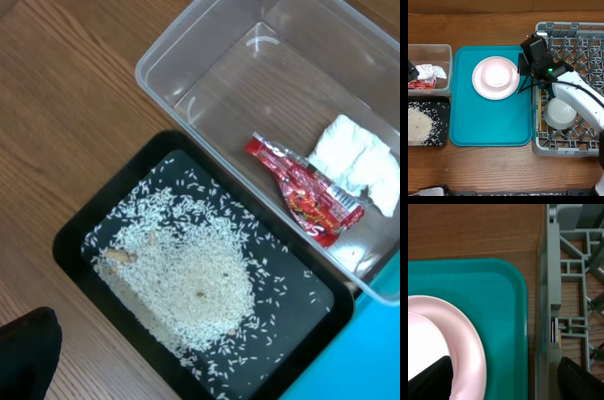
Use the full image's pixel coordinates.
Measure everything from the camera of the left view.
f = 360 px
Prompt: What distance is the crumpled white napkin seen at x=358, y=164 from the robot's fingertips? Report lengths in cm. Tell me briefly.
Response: The crumpled white napkin seen at x=358, y=164 sits 30.9 centimeters from the gripper's fingertips.

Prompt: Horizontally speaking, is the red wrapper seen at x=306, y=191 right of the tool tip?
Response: Yes.

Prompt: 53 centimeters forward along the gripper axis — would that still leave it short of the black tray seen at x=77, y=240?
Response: No.

